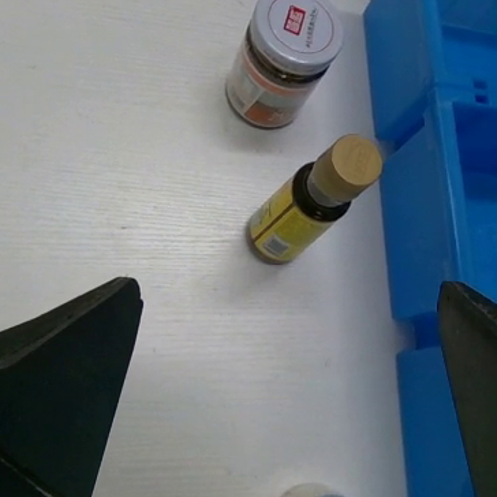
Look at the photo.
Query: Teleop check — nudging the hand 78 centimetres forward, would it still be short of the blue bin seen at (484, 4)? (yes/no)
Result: No
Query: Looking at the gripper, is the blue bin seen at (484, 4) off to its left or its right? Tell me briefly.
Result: Going by the photo, right.
